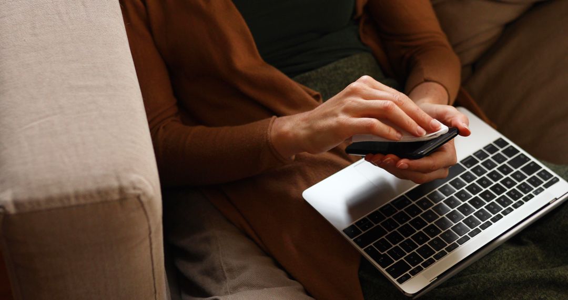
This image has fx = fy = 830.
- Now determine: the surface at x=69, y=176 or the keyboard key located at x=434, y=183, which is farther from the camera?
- The keyboard key located at x=434, y=183.
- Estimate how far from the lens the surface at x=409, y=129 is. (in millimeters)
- 973mm.
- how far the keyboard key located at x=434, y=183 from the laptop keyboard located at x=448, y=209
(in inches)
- 1.8in.
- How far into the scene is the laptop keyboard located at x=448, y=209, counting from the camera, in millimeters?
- 1094mm.
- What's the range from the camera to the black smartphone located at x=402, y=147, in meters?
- 1.009m.
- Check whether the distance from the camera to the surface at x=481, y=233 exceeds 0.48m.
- Yes.
